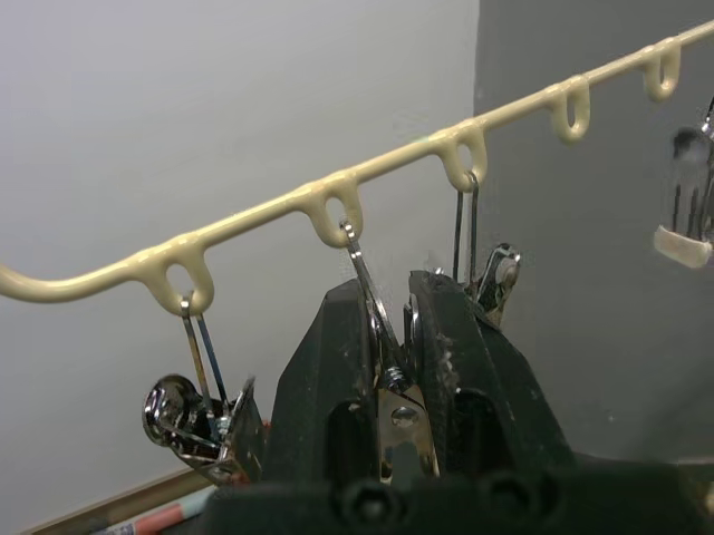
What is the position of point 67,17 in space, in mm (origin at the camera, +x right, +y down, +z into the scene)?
(-404, -335, 593)

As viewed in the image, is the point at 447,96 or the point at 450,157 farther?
the point at 447,96

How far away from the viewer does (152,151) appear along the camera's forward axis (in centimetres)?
70.2

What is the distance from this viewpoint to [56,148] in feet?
2.12

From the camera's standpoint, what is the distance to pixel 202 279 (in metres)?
0.10

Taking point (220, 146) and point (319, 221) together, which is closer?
point (319, 221)

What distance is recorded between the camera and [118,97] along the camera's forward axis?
25.75 inches

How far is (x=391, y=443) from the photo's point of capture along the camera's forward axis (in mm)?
82

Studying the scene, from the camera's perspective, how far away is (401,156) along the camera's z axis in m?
0.11

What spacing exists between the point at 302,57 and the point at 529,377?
0.78 m

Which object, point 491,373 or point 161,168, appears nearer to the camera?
point 491,373

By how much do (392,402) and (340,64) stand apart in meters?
0.79

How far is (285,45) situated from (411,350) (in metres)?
0.75

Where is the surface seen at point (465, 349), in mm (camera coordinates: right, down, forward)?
(17, 14, 71)

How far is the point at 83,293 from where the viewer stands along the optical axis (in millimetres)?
98

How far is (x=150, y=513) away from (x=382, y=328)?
1048mm

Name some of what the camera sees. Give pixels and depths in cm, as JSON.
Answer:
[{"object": "metal clip", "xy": [391, 412], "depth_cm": 8.3}]

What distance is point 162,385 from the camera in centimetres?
11.4
